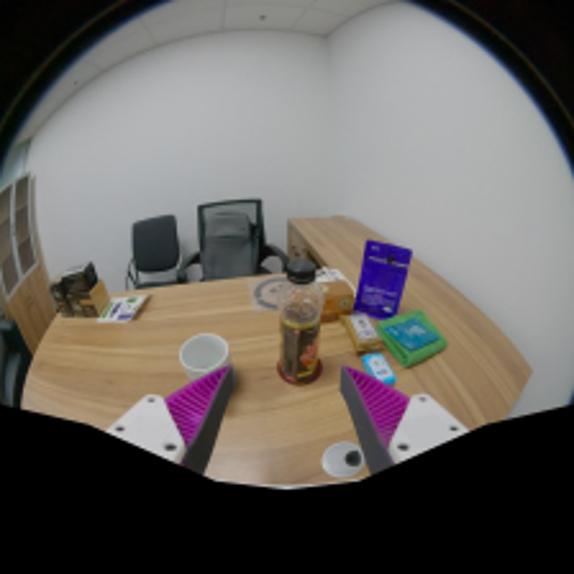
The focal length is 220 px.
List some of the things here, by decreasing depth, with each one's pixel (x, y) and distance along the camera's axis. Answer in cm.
black office chair: [155, 239]; 135.4 cm
black office chair: [234, 244]; 122.9 cm
purple pouch: [383, 275]; 52.8 cm
brown cardboard box: [339, 298]; 52.7 cm
blue small packet: [411, 334]; 45.7 cm
blue small packet: [375, 365]; 40.4 cm
white cup: [201, 354]; 38.9 cm
clear bottle: [301, 301]; 31.0 cm

